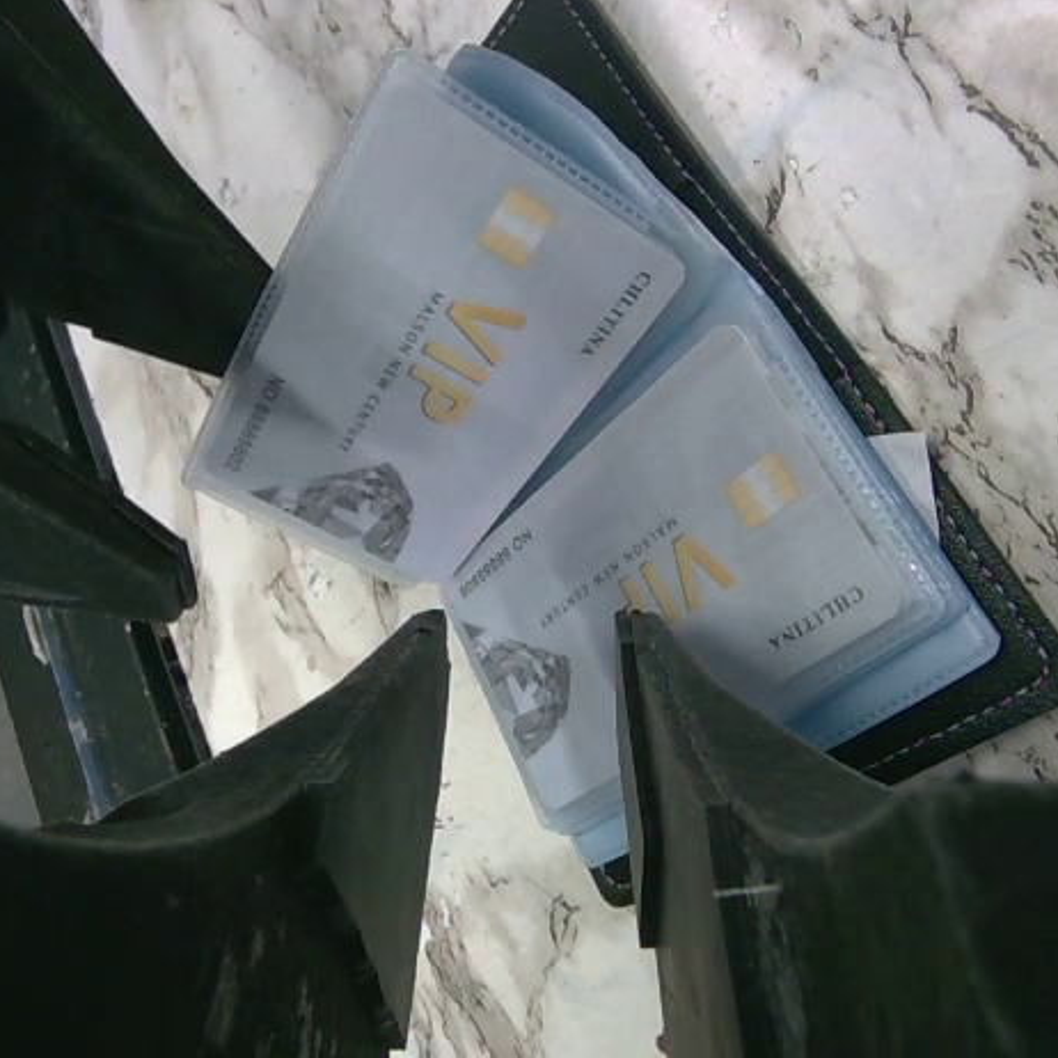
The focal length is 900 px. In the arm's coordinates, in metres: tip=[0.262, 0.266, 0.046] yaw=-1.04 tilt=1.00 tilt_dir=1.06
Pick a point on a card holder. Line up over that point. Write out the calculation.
Card holder: at (555, 28)
Going straight down, the gripper lands at: (608, 615)
Gap right in the image ≈ -0.013 m
Gap up in the image ≈ 0.111 m
Image right, in the arm's axes = (cos(yaw), sin(yaw)) = (cos(-1.04), sin(-1.04)) = (0.506, -0.862)
Image up, in the arm's axes = (-sin(yaw), cos(yaw)) = (0.862, 0.506)
Move = gap right × image right + gap up × image up = -0.013 × (0.506, -0.862) + 0.111 × (0.862, 0.506) = (0.089, 0.067) m
Target = tip + move = (0.262, 0.266) + (0.089, 0.067) = (0.351, 0.333) m
Distance to move = √(0.089² + 0.067²) = 0.111 m
Lined up to begin with (within 0.02 m)? 0.111 ≥ 0.02, so no
